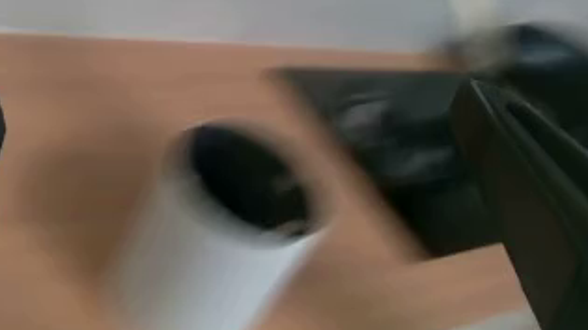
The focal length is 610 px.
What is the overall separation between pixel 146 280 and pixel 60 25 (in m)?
0.53

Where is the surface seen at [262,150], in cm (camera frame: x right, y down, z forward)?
(-3.1, -1.4, 55.0)

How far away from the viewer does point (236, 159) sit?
0.55 metres

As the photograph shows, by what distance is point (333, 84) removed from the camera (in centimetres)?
113.8

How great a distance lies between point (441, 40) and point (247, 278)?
1113 mm

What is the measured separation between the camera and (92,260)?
2.009 feet

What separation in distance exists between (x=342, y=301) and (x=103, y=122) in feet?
1.22

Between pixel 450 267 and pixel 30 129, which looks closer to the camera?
pixel 30 129

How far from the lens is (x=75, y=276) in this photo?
0.59m

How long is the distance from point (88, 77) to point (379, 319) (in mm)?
496

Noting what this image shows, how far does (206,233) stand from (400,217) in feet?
1.71

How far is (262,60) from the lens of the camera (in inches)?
42.92

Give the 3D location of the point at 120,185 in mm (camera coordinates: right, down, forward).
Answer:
(-208, 24, 705)

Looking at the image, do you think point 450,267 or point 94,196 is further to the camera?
point 450,267

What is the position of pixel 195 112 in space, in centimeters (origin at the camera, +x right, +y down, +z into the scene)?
(-14.6, -7.7, 87.4)

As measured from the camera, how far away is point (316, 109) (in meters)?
1.05

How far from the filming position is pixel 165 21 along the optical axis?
0.99m

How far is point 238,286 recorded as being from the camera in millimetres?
504

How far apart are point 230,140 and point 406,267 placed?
0.41 m

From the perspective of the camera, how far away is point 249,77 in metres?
1.03
